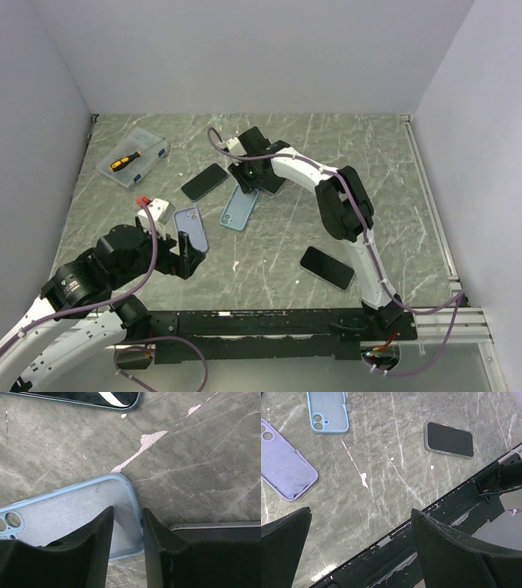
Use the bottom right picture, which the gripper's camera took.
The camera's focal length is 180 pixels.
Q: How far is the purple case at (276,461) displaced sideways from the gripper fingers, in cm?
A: Estimate: 15.9 centimetres to the left.
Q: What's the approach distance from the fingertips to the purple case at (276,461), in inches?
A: 6.2 inches forward.
